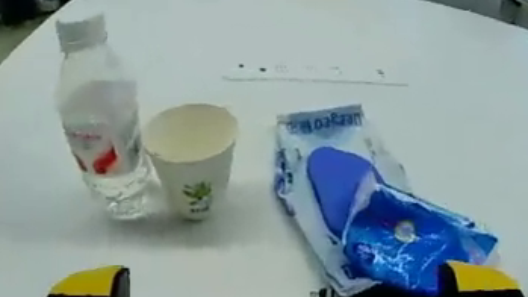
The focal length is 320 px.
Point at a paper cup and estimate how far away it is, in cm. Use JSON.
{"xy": [189, 140], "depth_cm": 23.7}
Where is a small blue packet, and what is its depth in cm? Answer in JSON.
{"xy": [398, 237], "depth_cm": 23.5}
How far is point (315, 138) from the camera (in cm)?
34.9
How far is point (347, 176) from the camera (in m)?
0.31
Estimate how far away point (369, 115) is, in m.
0.41
